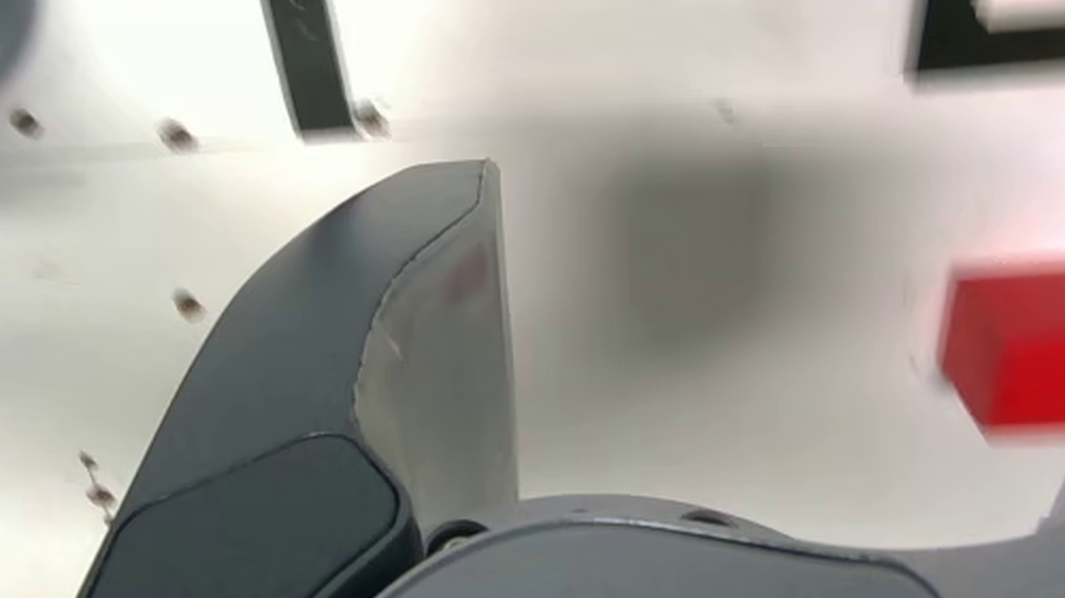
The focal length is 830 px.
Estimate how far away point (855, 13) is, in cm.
23.9
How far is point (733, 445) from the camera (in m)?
0.324
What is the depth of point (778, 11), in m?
0.241
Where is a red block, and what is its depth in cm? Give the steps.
Position in the image: (1036, 335)
Opposite edges: (1036, 266), (1042, 426)
Size in the image = √((1042 - 1036)² + (426 - 266)²) = 160 px
Real size ≈ 5.2 cm
Depth = focal length × real size / size in the image = 830 × 5.2 / 160 = 27.0 cm
